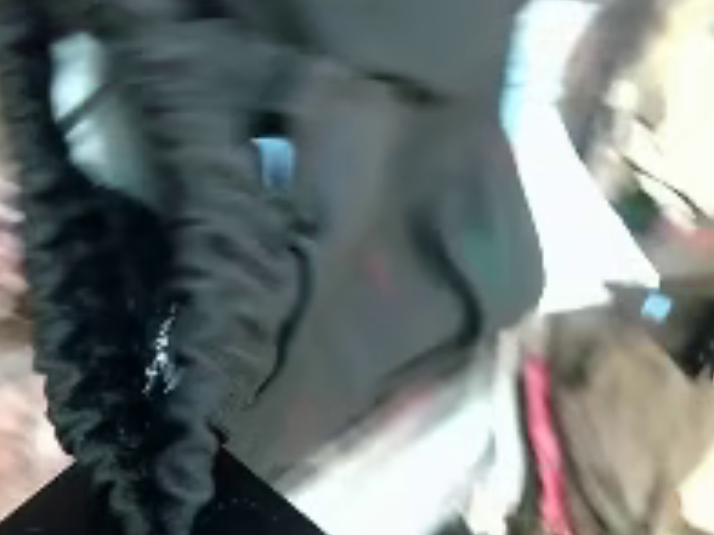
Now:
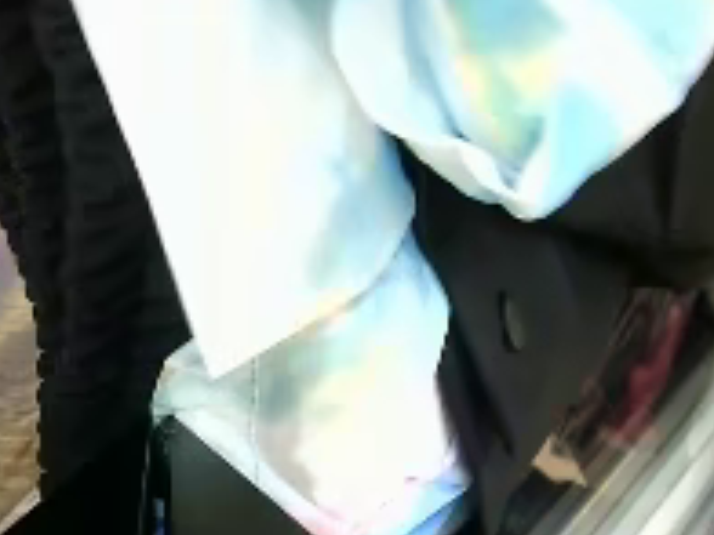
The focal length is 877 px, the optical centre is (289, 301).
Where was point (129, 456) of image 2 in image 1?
on the gripper
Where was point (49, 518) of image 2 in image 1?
on the gripper
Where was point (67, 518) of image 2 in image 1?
on the gripper
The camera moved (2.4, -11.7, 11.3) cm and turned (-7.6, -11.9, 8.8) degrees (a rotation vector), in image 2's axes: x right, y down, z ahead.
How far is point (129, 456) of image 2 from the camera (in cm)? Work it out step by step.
Match in image 1: it moves with the camera, so can't triangulate
Estimated depth: about 14.0 cm
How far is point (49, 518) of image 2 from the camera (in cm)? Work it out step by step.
Match in image 1: it moves with the camera, so can't triangulate
Estimated depth: about 11.6 cm
